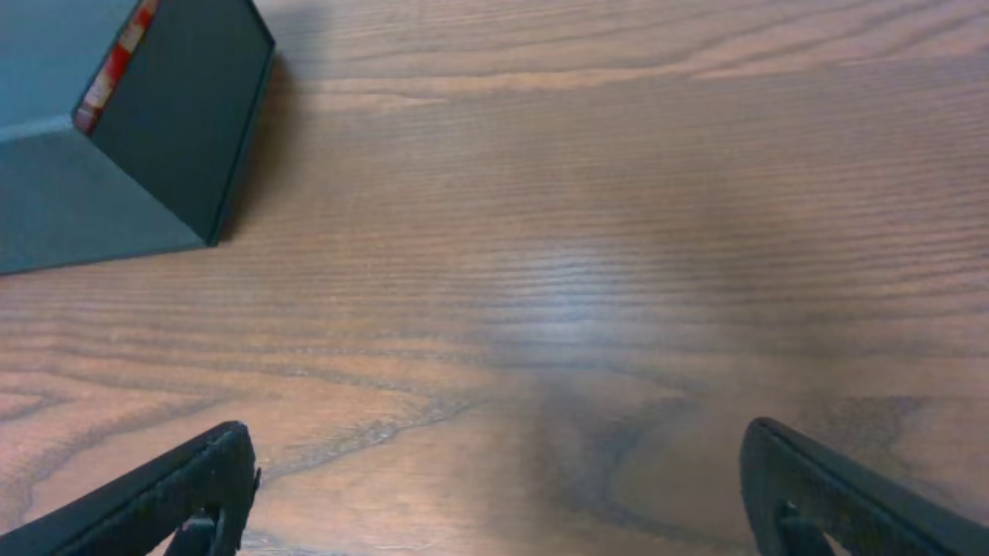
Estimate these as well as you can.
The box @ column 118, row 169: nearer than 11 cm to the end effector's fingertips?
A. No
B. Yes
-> A.
